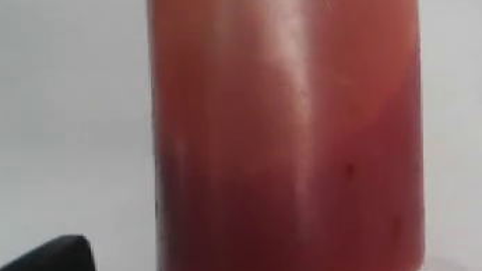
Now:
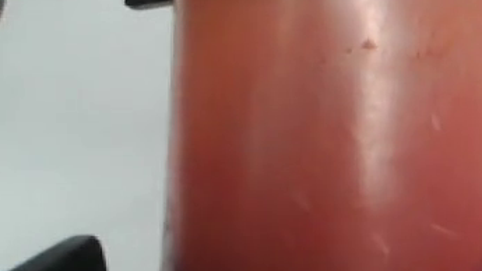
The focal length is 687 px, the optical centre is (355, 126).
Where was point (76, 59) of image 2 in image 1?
[100, 84]
